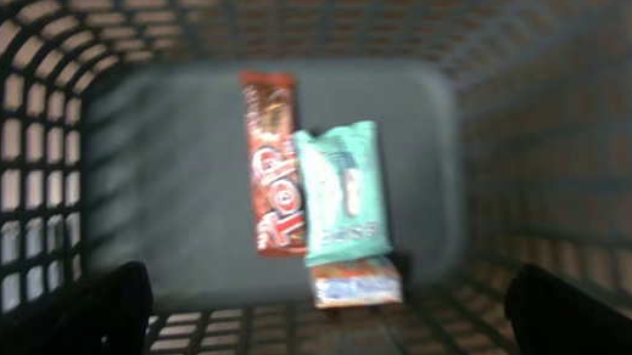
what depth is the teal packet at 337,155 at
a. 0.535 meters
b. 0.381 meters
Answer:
b
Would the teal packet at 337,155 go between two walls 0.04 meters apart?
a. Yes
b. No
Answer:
b
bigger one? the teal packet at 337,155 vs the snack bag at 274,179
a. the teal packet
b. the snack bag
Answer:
b
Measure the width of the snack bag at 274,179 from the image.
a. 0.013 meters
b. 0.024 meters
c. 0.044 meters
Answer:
c
